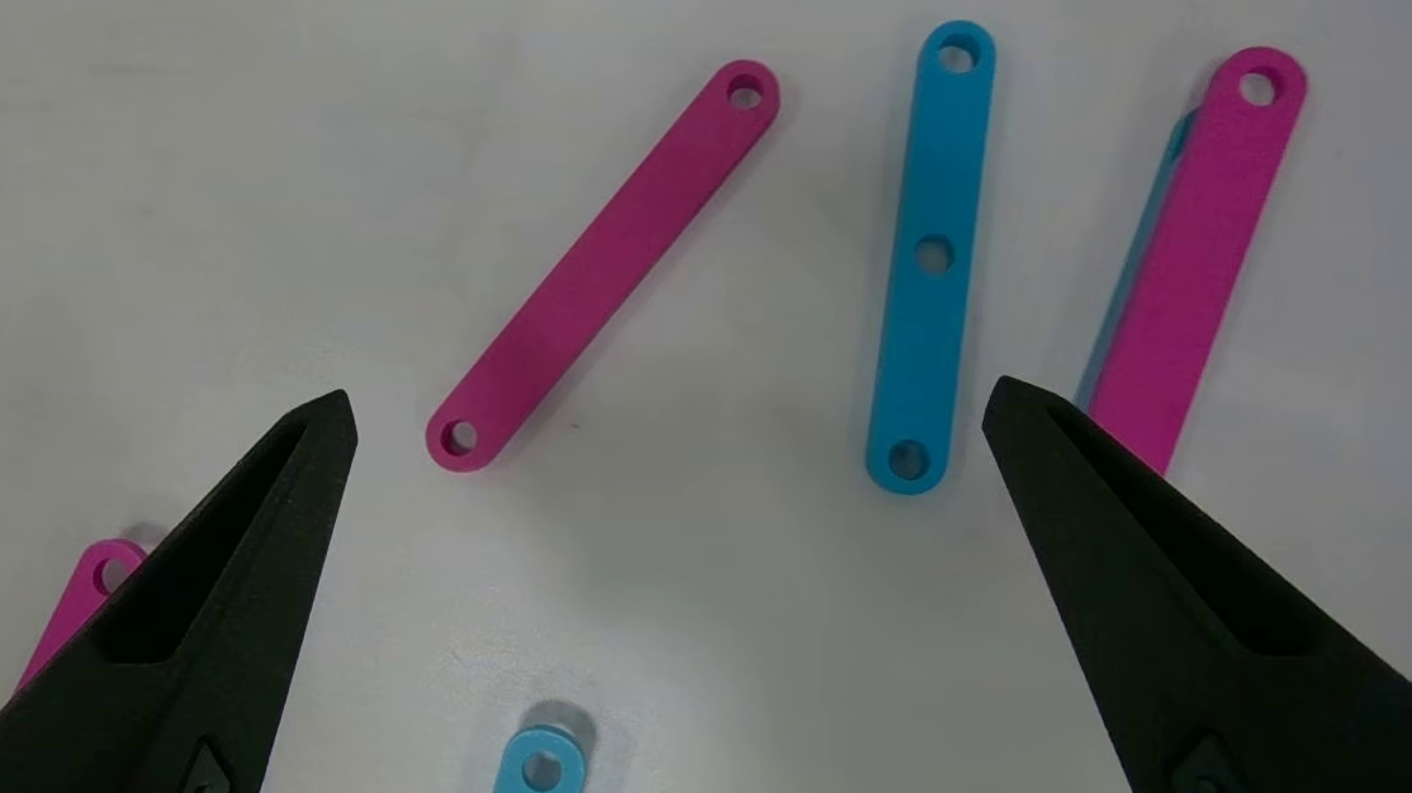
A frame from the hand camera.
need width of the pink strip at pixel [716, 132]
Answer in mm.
19 mm
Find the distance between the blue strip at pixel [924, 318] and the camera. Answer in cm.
19.8 cm
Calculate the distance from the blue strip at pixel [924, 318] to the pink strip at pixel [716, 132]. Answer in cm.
6.9 cm
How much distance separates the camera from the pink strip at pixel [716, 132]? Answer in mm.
205 mm
